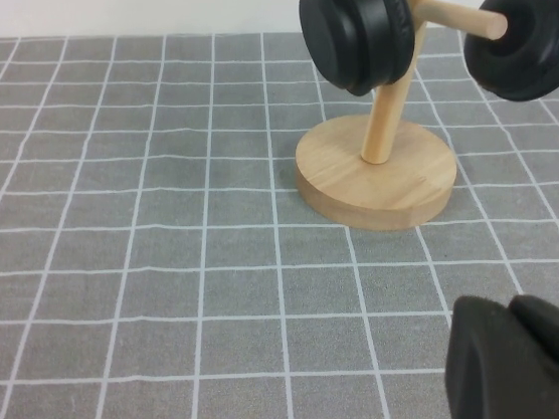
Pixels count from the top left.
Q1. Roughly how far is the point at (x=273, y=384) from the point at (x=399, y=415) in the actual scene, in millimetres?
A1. 65 millimetres

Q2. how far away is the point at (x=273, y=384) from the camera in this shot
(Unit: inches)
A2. 12.5 inches

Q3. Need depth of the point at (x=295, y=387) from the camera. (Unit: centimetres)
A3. 31.7 centimetres

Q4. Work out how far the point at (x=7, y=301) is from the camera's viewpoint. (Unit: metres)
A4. 0.360 metres

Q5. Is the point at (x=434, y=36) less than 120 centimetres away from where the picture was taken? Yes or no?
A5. yes

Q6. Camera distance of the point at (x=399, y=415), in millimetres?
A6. 306 millimetres

